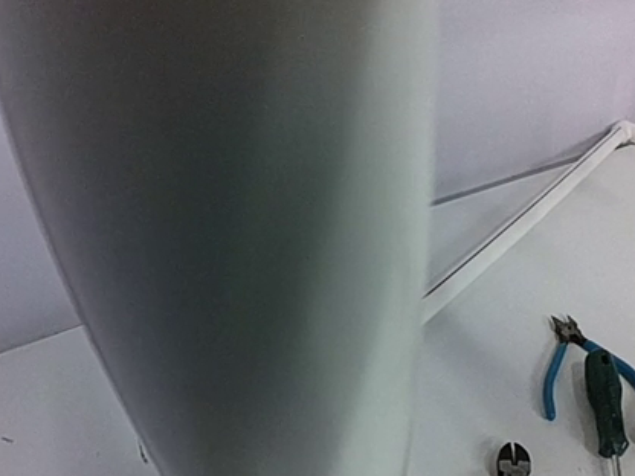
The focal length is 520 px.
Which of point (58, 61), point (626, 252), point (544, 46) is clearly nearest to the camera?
point (58, 61)

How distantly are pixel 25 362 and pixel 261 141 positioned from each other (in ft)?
1.770

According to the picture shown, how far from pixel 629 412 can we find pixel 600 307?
131 millimetres

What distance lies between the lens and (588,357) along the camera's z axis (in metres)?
0.398

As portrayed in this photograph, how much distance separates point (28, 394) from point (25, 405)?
0.013m

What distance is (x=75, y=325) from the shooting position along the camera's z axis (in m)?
0.533

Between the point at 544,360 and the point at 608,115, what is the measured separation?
562mm

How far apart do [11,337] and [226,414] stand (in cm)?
57.5

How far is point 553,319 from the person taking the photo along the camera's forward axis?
0.462 m

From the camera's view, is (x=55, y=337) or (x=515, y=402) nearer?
(x=515, y=402)

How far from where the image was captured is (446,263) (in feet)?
1.794

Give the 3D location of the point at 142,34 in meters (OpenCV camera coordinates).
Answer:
(-0.011, -0.013, 0.031)

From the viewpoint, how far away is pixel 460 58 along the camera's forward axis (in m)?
0.588

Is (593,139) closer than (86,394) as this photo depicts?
No

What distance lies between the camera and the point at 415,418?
0.392 meters

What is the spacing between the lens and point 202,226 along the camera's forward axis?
0.036 m

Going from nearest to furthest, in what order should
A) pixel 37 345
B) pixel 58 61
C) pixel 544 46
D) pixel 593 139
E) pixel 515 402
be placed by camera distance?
pixel 58 61 → pixel 515 402 → pixel 37 345 → pixel 544 46 → pixel 593 139

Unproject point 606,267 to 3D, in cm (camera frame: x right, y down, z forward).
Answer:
(32.3, 2.9, 52.1)

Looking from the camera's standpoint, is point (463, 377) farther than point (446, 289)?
No

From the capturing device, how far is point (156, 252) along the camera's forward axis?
1.43 inches

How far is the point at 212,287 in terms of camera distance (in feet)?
0.122

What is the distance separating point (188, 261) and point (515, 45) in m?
0.683

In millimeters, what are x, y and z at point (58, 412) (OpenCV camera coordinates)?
(-236, 155, 415)
